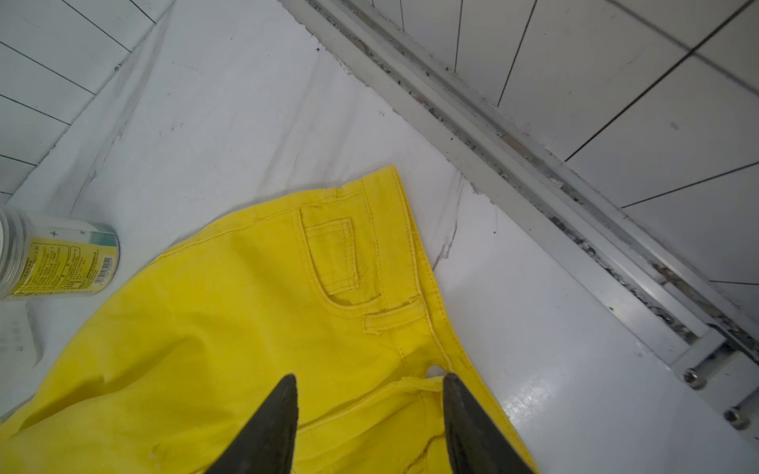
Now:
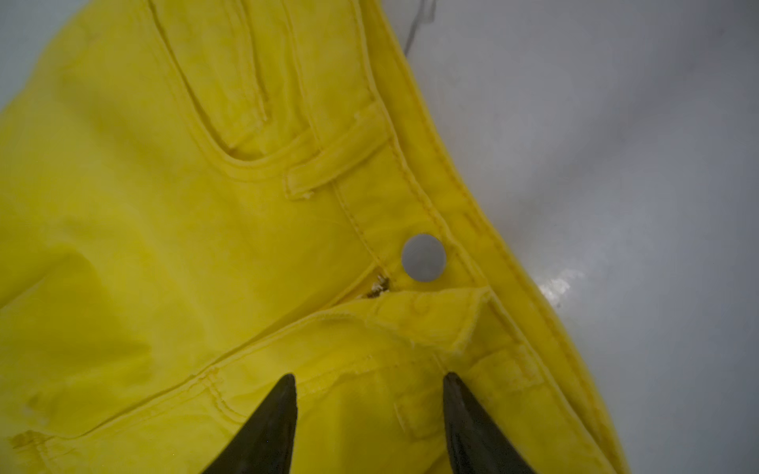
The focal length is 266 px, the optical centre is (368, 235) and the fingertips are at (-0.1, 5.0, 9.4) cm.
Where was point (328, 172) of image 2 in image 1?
[390, 324]
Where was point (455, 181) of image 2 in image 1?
[455, 340]
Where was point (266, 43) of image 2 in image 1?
[362, 253]
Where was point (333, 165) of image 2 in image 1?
[393, 320]
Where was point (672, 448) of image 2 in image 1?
out of view
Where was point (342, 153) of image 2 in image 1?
[400, 316]
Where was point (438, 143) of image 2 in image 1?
[447, 321]
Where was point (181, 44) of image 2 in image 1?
[313, 237]
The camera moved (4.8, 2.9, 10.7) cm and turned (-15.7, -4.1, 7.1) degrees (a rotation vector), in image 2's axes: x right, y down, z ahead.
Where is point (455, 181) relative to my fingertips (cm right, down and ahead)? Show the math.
Match in image 1: (455, 340)
Lens distortion: small, but non-square pixels can throw off triangulation
Depth by eye ≈ 10.6 cm
Right of the camera ≈ 3.5 cm
Down from the camera ≈ -2.0 cm
Offset = (right, down, depth) − fingertips = (3.5, -2.0, 10.6) − (-0.1, 5.0, 9.4) = (3.6, -7.0, 1.2) cm
Between the fingers? no
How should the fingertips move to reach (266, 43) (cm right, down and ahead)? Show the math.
Match in image 1: (362, 253)
Lens distortion: small, but non-square pixels can throw off triangulation
Depth by eye ≈ 11.2 cm
Right of the camera ≈ -4.3 cm
Down from the camera ≈ -7.6 cm
Offset = (right, down, depth) − fingertips = (-4.3, -7.6, 11.2) − (-0.1, 5.0, 9.4) = (-4.2, -12.6, 1.8) cm
Between the fingers? no
